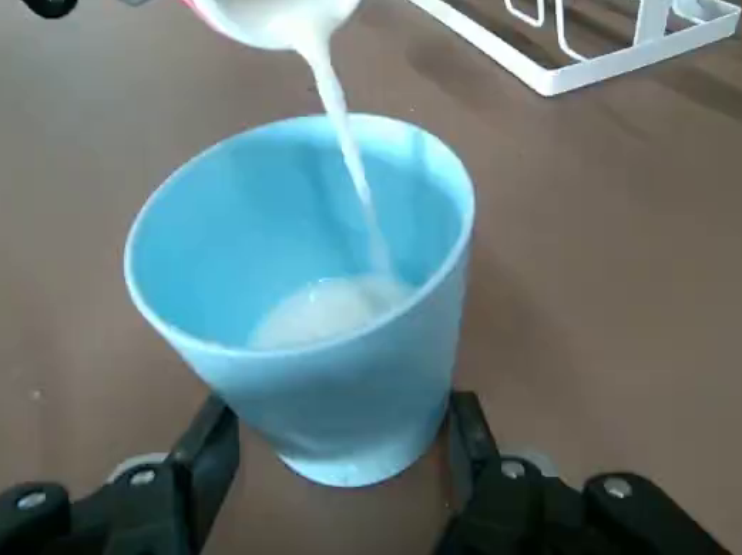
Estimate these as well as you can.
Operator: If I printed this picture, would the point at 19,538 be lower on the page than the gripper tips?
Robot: Yes.
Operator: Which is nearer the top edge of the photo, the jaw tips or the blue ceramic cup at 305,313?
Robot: The blue ceramic cup at 305,313 is nearer the top of the photo than the jaw tips.
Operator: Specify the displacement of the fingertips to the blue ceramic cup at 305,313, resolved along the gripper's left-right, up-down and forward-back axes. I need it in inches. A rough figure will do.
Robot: The arm brings its fingertips to the blue ceramic cup at 305,313 by translating the gripper 1 in left, 1 in up and 1 in forward.
